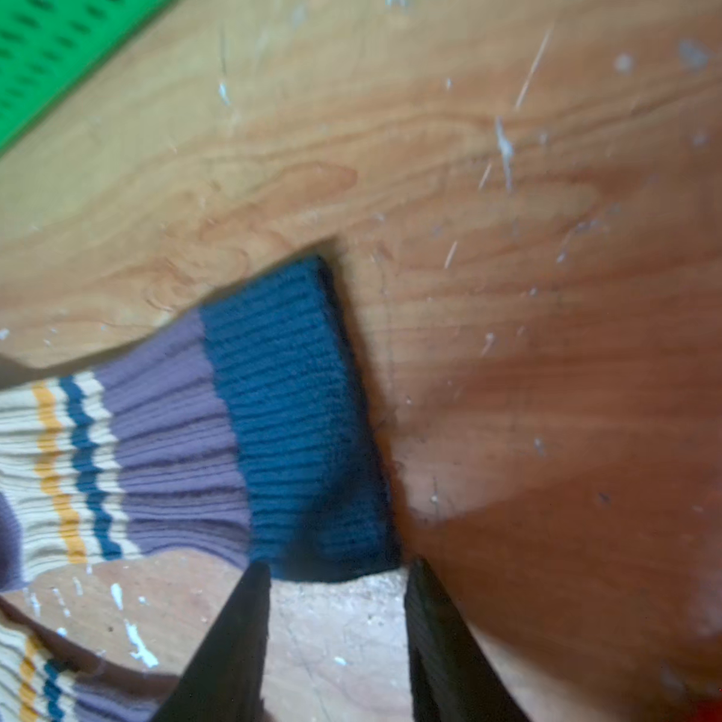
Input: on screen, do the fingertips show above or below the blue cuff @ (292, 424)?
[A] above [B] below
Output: [B] below
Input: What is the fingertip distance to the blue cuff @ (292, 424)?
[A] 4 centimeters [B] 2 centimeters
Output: [A] 4 centimeters
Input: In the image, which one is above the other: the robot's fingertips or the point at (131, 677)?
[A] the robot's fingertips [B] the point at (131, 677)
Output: [A] the robot's fingertips
